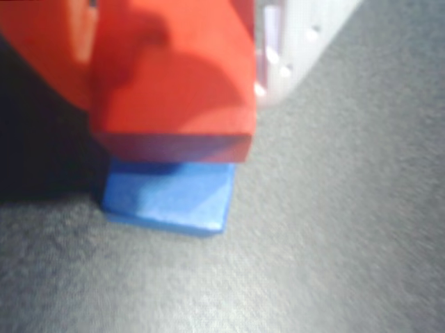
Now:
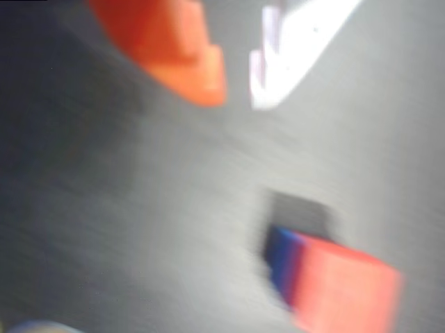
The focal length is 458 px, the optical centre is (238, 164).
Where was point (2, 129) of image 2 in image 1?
out of view
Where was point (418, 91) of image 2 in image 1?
[341, 135]
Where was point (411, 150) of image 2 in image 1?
[347, 261]
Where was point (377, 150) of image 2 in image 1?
[269, 274]
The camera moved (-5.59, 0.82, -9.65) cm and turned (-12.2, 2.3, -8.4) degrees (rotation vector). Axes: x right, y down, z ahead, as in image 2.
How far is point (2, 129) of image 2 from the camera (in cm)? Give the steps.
In image 1: out of view, so can't triangulate
Estimated depth ≈ 15.7 cm
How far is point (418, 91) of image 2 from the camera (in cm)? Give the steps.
In image 1: (341, 135)
Lens distortion: too large to triangulate
Estimated depth ≈ 18.6 cm
